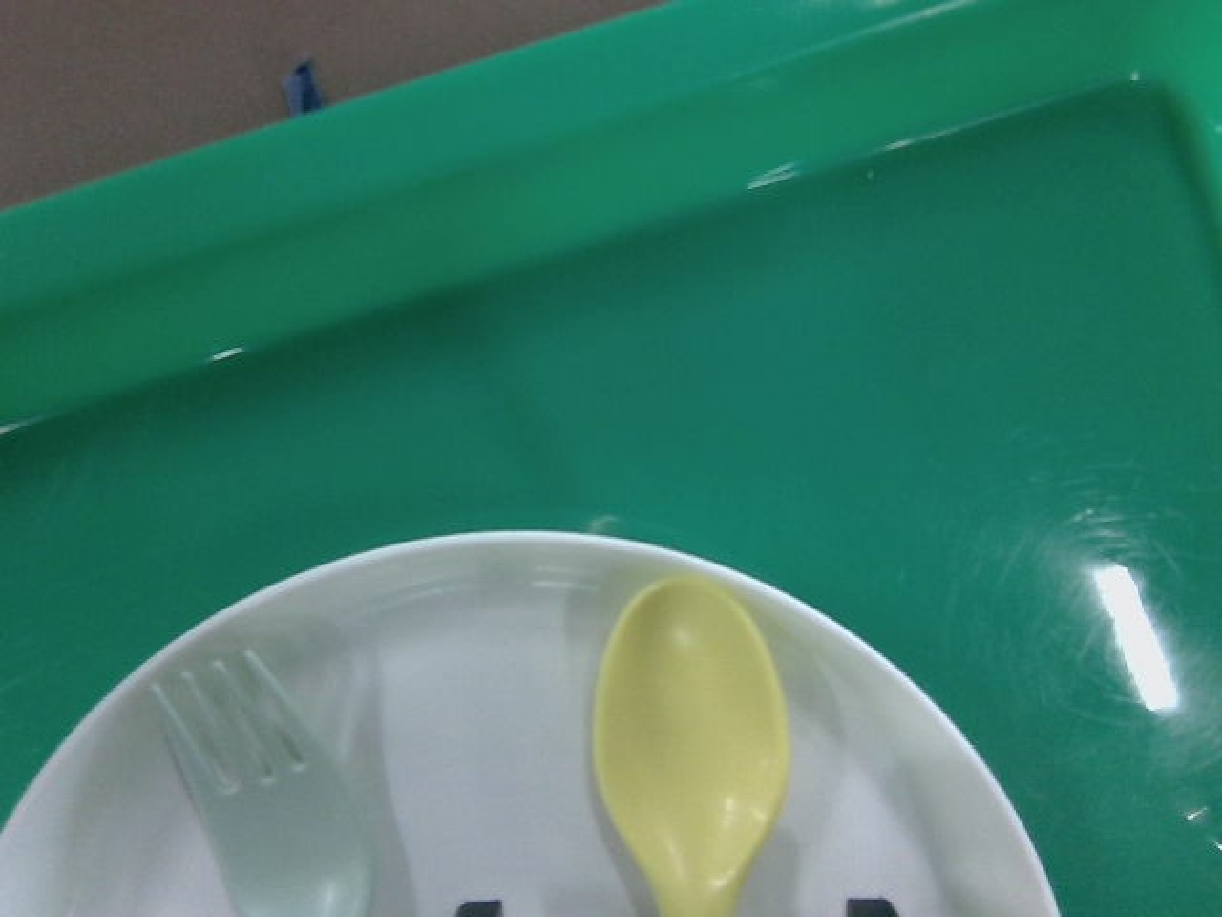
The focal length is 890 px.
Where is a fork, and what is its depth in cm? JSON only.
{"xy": [270, 793], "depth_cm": 15.3}
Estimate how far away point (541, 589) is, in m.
0.159
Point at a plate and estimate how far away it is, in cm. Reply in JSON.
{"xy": [440, 658], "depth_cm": 16.0}
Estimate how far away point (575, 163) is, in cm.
14.2
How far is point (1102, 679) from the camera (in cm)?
16.9
